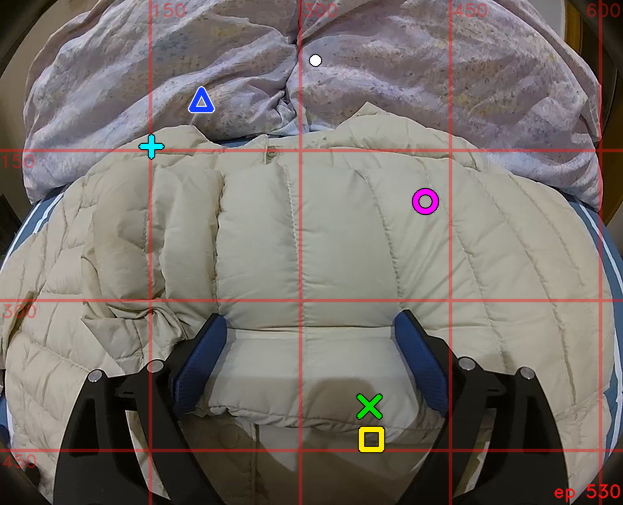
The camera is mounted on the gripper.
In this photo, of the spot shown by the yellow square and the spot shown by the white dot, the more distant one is the spot shown by the white dot.
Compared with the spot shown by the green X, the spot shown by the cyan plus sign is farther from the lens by 3.8 inches.
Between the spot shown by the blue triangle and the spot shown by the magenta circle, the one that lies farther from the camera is the spot shown by the blue triangle.
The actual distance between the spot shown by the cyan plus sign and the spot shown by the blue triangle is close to 3.1 inches.
